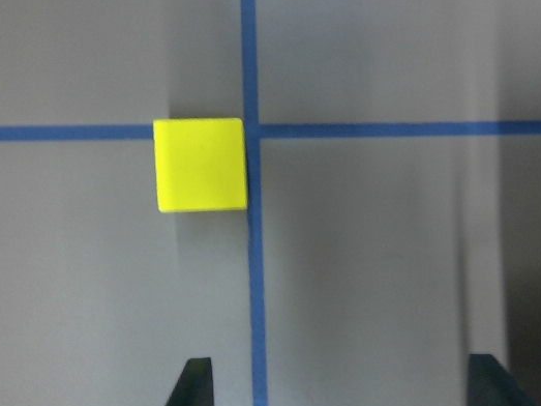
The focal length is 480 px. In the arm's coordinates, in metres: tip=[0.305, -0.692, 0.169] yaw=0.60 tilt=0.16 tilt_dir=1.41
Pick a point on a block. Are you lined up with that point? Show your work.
Block: pixel (200, 151)
Spot straight below the gripper: (294, 284)
Offset right in the picture ≈ -0.056 m
Offset up in the picture ≈ 0.087 m
Picture right, in the arm's axes = (cos(yaw), sin(yaw)) = (cos(0.60), sin(0.60)) = (0.825, 0.565)
Picture up, in the arm's axes = (-sin(yaw), cos(yaw)) = (-0.565, 0.825)
Move = offset right × picture right + offset up × picture up = -0.056 × (0.825, 0.565) + 0.087 × (-0.565, 0.825) = (-0.095, 0.040) m
Target = tip + move = (0.305, -0.692) + (-0.095, 0.040) = (0.210, -0.652) m
Distance to move = √((-0.095)² + 0.040²) = 0.103 m
Lined up (within 0.02 m)? 0.103 ≥ 0.02, so no
